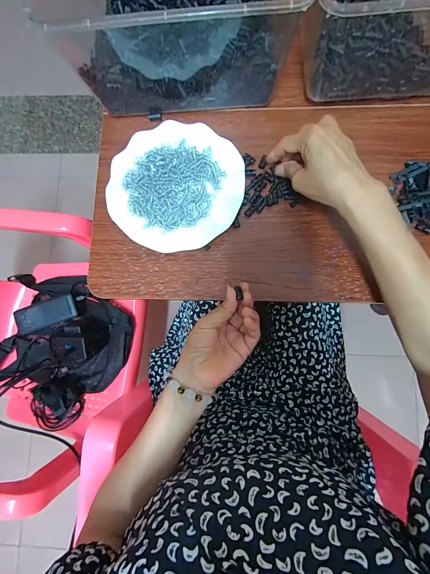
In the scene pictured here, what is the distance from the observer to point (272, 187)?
0.386 meters

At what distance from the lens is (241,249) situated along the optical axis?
382 mm

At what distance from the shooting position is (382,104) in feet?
1.271

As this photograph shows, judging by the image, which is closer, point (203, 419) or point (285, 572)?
point (285, 572)

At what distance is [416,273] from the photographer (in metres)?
0.279

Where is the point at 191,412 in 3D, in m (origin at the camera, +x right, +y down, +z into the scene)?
(-0.027, 0.145, 0.314)

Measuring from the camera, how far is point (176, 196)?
385 millimetres

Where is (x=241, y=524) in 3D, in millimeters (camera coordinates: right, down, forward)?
(21, 187, 215)

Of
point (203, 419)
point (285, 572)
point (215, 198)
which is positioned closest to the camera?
point (285, 572)

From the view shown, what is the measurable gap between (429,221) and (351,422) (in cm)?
32.2

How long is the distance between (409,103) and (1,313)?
2.769 feet

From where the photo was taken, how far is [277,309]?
47.3 cm

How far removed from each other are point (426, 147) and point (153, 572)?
55.1 centimetres

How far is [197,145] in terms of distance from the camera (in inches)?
15.32

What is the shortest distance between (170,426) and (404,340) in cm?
28.3

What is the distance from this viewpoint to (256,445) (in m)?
0.351

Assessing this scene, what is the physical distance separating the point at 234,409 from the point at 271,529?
22.4 centimetres

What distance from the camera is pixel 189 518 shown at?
215 mm

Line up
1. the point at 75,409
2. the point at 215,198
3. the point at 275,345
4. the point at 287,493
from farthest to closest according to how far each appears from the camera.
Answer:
the point at 75,409 → the point at 275,345 → the point at 215,198 → the point at 287,493

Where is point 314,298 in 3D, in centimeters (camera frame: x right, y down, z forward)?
(13.4, 1.6, 36.5)

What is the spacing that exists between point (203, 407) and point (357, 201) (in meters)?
0.288

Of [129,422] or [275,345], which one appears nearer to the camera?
[129,422]

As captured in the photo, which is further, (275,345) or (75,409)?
(75,409)
